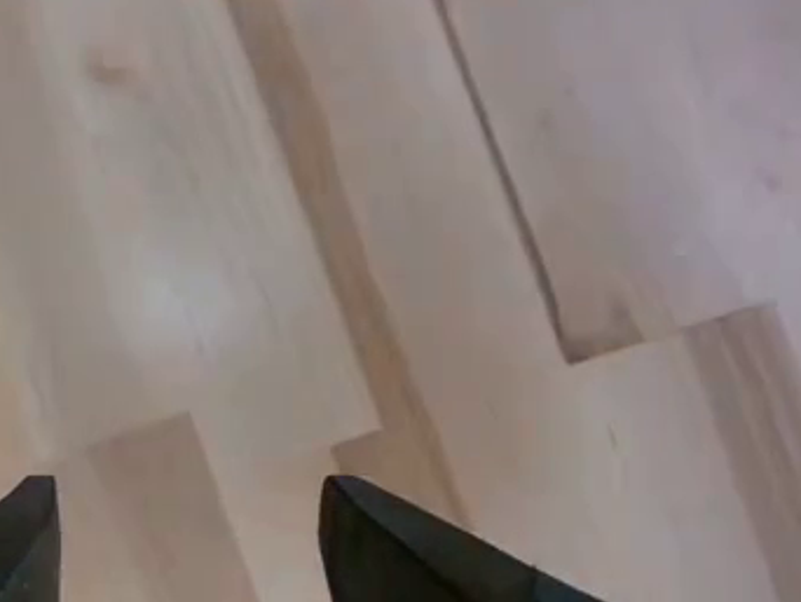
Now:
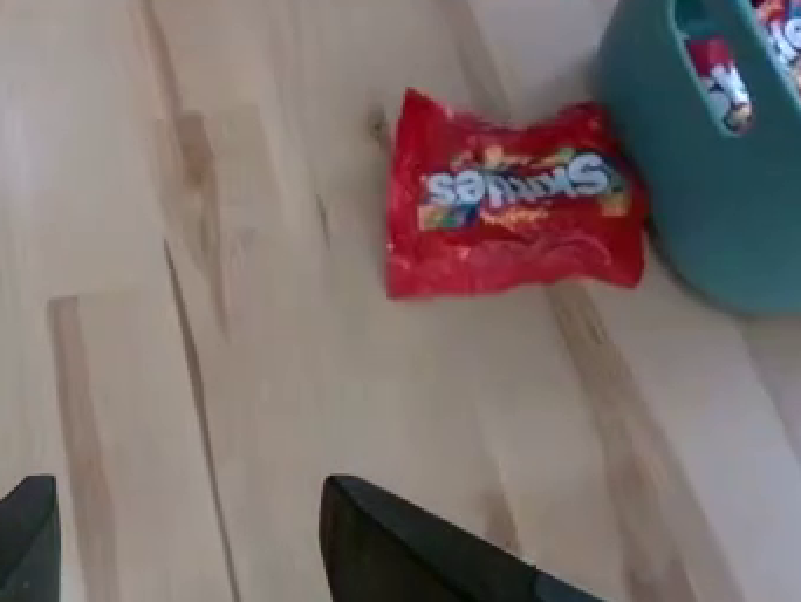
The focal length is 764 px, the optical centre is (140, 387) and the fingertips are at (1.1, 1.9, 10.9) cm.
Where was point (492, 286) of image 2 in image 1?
out of view
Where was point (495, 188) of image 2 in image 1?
out of view
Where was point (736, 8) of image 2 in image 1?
out of view
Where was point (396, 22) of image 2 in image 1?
out of view
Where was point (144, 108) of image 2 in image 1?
out of view
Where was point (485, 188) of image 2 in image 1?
out of view
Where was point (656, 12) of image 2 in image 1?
out of view
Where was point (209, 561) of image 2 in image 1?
[456, 132]
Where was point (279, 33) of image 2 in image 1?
out of view
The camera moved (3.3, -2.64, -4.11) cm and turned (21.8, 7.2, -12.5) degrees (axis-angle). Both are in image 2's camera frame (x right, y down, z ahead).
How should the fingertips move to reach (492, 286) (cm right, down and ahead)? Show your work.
Match in image 1: out of view, so can't triangulate
Depth by eye ≈ 25.1 cm
Right of the camera = (x - centre x) × depth / focal length = (492 - 140) × 25.1 / 764 = 11.6 cm
Down from the camera = (y - centre y) × depth / focal length = (286 - 387) × 25.1 / 764 = -3.3 cm
From the fingertips = (right, down, depth) - fingertips = (11.6, -3.3, 25.1) - (1.1, 1.9, 10.9) = (10.5, -5.2, 14.2) cm
Between the fingers? no
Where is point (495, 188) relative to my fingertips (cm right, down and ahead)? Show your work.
Match in image 1: out of view, so can't triangulate
Depth by eye ≈ 25.2 cm
Right of the camera = (x - centre x) × depth / focal length = (495 - 140) × 25.2 / 764 = 11.7 cm
Down from the camera = (y - centre y) × depth / focal length = (188 - 387) × 25.2 / 764 = -6.6 cm
From the fingertips = (right, down, depth) - fingertips = (11.7, -6.6, 25.2) - (1.1, 1.9, 10.9) = (10.6, -8.5, 14.3) cm
Between the fingers? no
